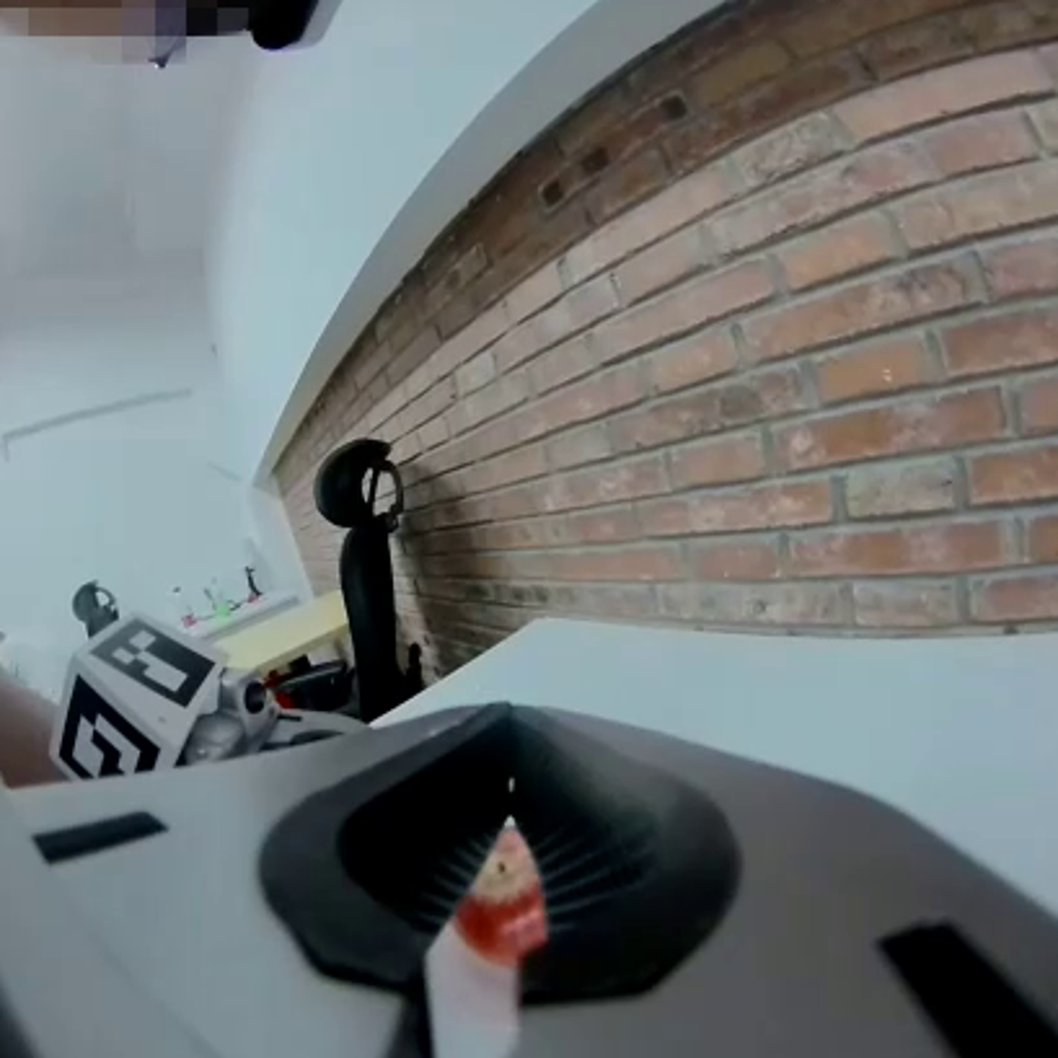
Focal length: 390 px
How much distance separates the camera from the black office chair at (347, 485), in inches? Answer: 26.2 inches.
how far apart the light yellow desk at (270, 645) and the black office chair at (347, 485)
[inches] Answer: 27.0 inches.
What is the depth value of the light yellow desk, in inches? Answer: 38.7 inches.
